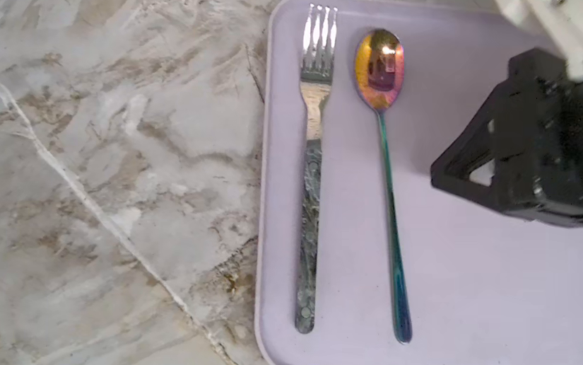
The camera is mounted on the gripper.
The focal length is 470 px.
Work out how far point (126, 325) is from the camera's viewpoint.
290 millimetres

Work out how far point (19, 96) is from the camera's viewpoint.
327 millimetres

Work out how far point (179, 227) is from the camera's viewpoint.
312 millimetres

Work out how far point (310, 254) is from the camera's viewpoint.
305 millimetres

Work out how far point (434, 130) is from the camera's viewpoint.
355 millimetres

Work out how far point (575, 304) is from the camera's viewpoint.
326 millimetres

